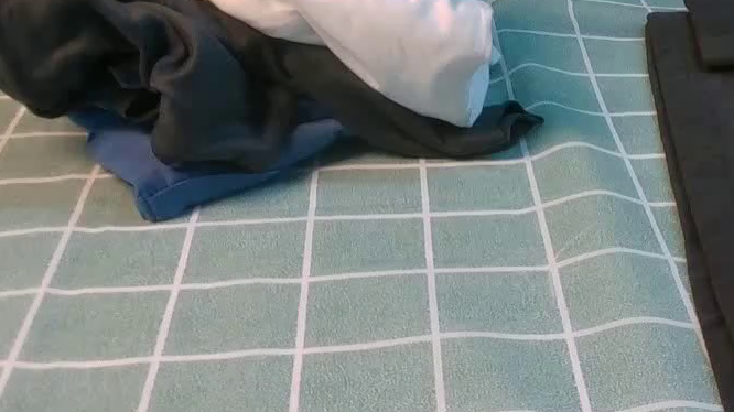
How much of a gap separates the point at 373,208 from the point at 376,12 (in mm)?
81

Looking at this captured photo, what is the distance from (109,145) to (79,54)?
4.8cm

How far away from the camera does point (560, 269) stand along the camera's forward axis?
379mm

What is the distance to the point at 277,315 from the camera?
1.209 ft

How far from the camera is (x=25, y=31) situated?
16.29 inches

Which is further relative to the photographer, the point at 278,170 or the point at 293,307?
the point at 278,170

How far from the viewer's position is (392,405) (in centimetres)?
32.7

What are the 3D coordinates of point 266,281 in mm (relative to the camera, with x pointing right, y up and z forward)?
(-38, -28, 385)

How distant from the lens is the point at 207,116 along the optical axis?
411mm

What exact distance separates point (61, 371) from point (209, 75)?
0.127 metres

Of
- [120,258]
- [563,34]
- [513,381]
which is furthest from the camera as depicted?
[563,34]

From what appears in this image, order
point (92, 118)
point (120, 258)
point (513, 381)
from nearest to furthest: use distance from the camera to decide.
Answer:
1. point (513, 381)
2. point (120, 258)
3. point (92, 118)

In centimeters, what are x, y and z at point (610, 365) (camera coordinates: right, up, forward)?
(8.3, -5.5, 33.4)

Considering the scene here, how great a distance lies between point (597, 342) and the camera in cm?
34.4

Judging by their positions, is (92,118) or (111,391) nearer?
(111,391)

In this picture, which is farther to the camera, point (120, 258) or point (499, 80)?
point (499, 80)

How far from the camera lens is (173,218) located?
423 mm

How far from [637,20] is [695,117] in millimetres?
118

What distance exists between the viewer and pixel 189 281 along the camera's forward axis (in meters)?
0.388

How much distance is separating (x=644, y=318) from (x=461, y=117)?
0.133 metres

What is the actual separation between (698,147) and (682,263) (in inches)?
3.39

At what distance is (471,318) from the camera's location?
0.359 metres

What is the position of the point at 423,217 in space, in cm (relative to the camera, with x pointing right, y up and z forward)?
(2.3, -0.5, 41.2)
